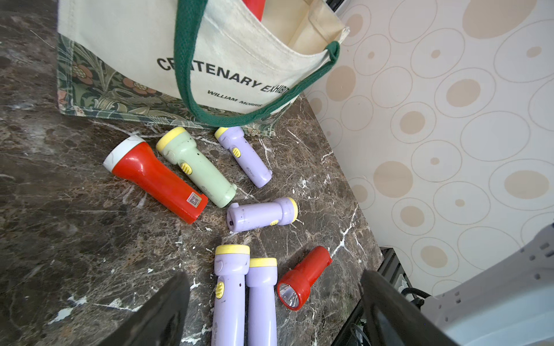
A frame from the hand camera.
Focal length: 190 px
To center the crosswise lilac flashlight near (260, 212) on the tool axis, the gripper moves 21 millimetres to the left and 100 millimetres down.
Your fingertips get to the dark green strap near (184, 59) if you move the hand 73 millimetres to the left, 94 millimetres up and 117 millimetres forward.
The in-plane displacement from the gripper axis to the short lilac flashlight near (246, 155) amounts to 48 millimetres to the left and 39 millimetres down.
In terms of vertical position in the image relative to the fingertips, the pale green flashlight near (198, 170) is further up.
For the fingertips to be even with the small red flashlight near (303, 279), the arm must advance 132 millimetres.
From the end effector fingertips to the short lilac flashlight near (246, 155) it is 258 millimetres.
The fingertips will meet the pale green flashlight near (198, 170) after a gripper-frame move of 105 millimetres to the left, 31 millimetres down and 179 millimetres forward.
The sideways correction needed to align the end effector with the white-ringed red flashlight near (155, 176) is 141 millimetres to the left.
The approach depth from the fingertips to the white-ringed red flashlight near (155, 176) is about 142 millimetres.
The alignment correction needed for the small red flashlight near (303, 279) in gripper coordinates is 44 millimetres to the right and 179 millimetres down.
